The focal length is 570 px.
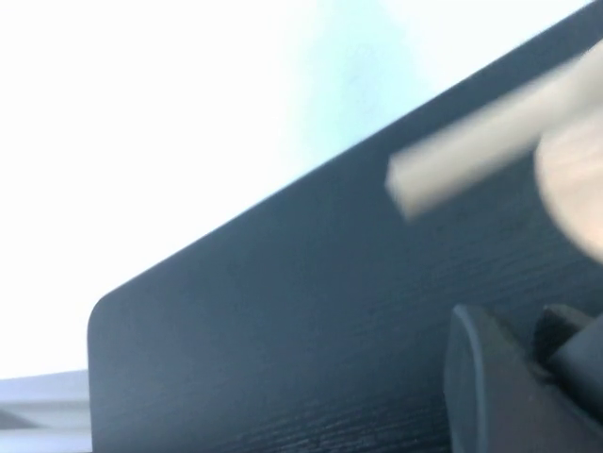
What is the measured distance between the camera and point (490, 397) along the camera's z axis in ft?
0.259

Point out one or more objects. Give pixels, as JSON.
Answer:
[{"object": "blurred wooden peg", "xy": [476, 156]}]

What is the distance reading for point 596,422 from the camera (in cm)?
8.9
